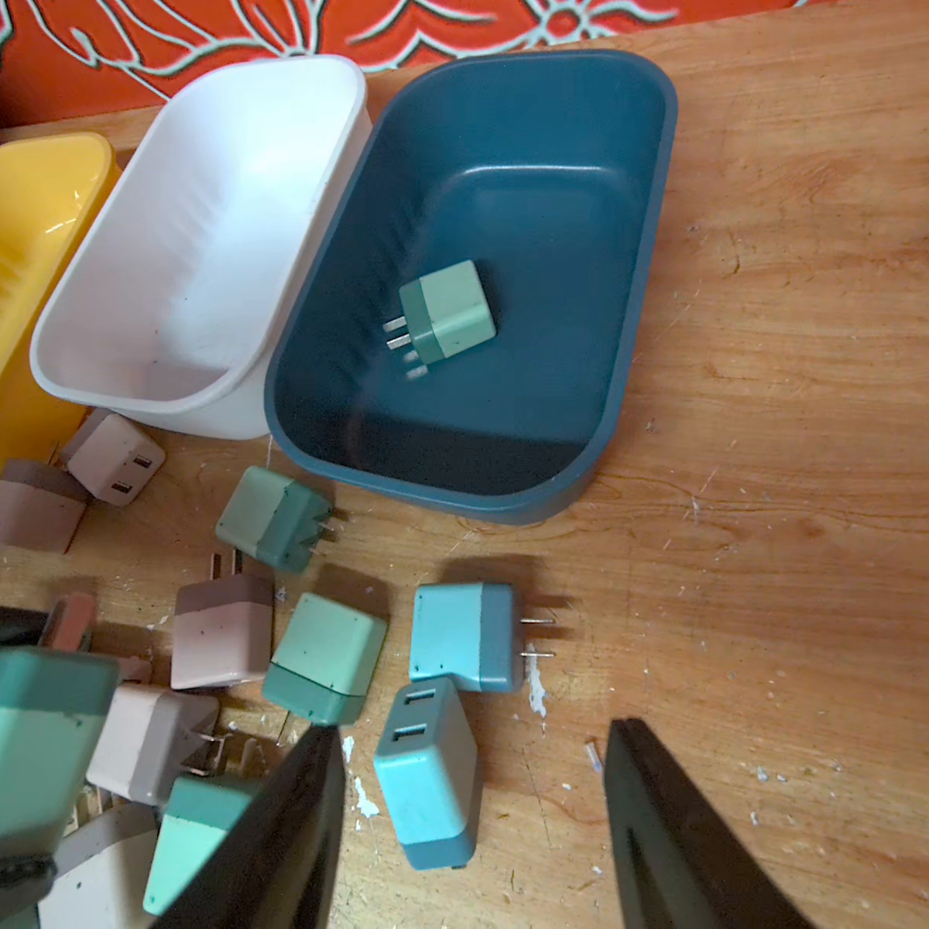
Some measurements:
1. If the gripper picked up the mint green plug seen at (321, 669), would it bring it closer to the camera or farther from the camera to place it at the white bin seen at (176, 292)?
farther
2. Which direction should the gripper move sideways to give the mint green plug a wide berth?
right
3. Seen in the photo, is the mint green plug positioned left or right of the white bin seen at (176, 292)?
right
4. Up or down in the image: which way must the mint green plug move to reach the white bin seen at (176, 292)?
up
